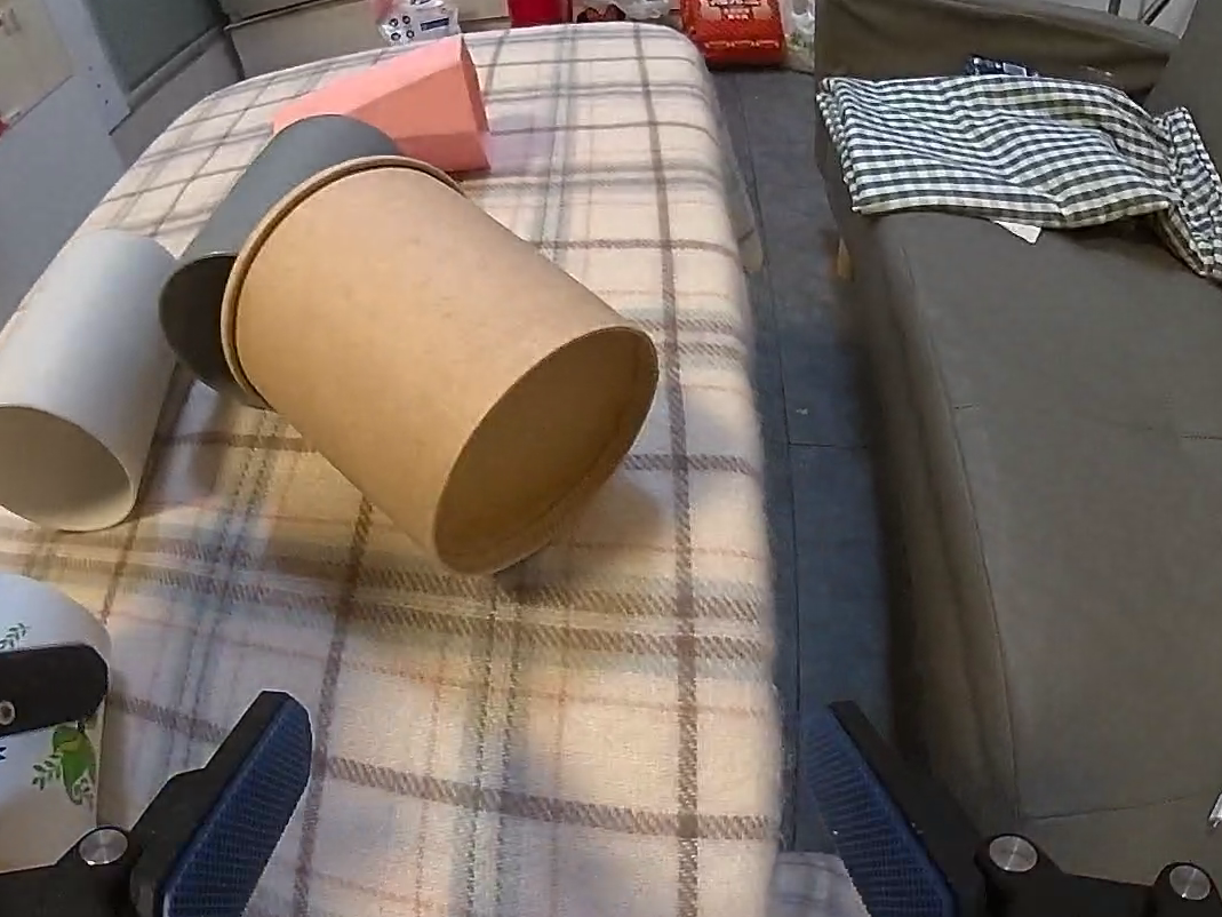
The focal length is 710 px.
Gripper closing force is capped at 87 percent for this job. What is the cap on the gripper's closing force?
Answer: The closing force is capped at 87 percent.
For my lab report, what is the width of the kraft tub near column 424, row 363 (m)? Leave out the unit.
Answer: 0.070
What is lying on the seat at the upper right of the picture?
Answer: It is a crumpled piece of dark-and-white checked fabric.
For this photo, is the kraft tub near column 424, row 363 or the plaid-blanketed worktop near column 516, row 774 closer to the camera?
Answer: kraft tub
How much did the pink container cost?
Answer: The photo can't show what the pink container cost.
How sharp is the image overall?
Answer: Slightly soft and grainy.
